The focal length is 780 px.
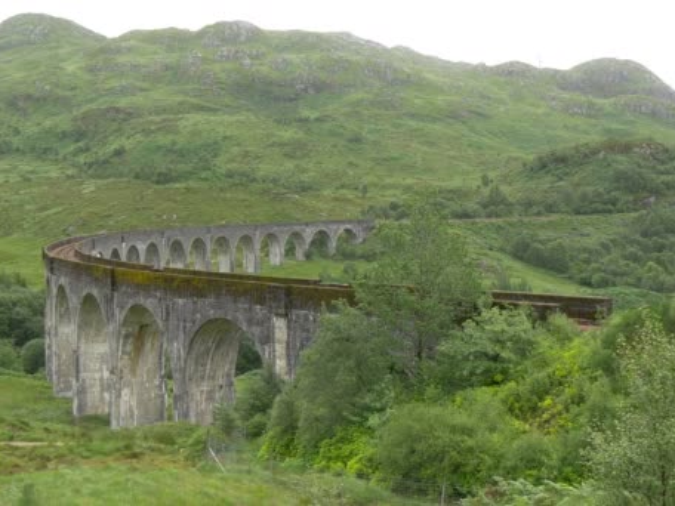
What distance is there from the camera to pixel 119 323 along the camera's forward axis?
38.1 m

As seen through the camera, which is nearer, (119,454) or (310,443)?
(310,443)

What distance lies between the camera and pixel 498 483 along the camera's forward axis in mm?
17638

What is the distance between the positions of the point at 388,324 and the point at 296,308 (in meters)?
6.34

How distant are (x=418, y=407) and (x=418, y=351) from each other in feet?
12.6

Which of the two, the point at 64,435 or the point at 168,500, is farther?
the point at 64,435

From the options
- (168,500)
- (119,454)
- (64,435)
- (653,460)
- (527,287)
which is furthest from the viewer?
(527,287)

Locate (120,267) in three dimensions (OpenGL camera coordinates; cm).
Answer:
(-1096, -71, -3979)

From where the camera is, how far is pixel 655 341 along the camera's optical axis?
13.3m

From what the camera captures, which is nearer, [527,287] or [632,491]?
[632,491]

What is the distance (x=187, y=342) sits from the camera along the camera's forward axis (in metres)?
33.7

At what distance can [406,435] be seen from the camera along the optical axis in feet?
63.2

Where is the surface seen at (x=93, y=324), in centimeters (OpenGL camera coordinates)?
(-1354, -400, -4383)

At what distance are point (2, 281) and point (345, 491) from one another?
61.2 meters

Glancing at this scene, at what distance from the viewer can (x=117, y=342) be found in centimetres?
3841

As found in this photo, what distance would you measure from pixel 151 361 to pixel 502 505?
92.2 feet

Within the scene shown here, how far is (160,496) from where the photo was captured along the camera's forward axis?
1989 cm

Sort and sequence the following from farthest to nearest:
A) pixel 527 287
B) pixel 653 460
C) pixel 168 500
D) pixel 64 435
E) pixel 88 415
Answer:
pixel 527 287 > pixel 88 415 > pixel 64 435 > pixel 168 500 > pixel 653 460

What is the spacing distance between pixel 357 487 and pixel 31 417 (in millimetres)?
29134

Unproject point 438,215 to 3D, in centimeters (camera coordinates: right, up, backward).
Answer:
(321, 119, -2450)

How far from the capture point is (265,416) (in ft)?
98.2

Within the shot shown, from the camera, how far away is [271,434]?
26.0 m

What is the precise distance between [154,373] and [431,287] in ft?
72.6
